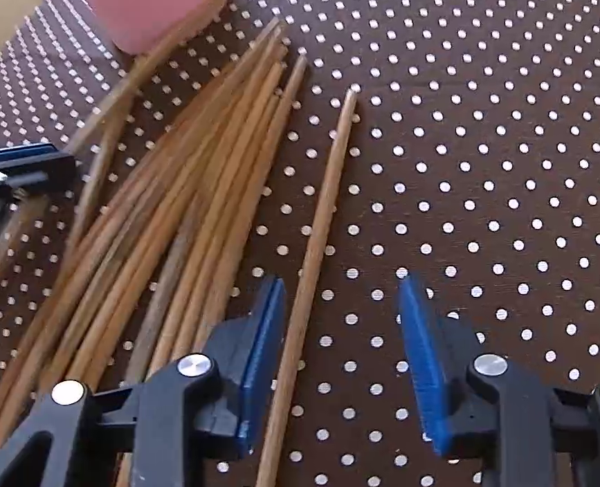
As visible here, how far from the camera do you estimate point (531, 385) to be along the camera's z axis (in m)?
0.069

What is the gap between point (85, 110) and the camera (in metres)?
0.234

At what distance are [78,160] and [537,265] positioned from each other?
241mm

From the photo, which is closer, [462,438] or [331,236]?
[462,438]

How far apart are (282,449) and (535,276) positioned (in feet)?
0.407

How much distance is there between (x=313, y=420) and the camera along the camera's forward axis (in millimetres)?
158

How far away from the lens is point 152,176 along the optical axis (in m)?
0.203

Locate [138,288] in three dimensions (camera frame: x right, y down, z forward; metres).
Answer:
(-0.075, 0.023, 0.190)

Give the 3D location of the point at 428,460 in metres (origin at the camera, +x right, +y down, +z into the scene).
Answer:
(0.047, 0.087, 0.146)

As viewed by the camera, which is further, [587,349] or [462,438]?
[587,349]

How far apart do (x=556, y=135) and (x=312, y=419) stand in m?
0.168

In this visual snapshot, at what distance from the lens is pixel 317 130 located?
197 mm

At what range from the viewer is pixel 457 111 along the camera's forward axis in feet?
0.611

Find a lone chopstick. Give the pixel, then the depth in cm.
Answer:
[320, 222], 18.0 cm

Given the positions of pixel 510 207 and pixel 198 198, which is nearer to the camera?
pixel 510 207

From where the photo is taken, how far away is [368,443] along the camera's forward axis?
0.499 ft

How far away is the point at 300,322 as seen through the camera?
16.9cm

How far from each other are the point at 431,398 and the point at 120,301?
155 millimetres
